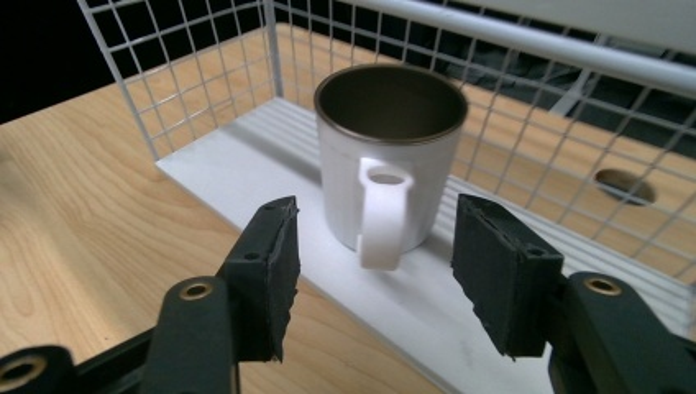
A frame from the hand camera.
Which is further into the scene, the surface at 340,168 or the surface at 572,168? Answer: The surface at 572,168 is the farther one.
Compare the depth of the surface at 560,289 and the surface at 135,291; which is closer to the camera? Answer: The surface at 560,289 is the nearer one.
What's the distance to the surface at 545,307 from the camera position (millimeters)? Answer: It's about 71 mm away.
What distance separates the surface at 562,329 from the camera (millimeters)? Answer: It's roughly 66 mm from the lens.
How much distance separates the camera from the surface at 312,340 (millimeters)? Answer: I'd estimate 224 mm.
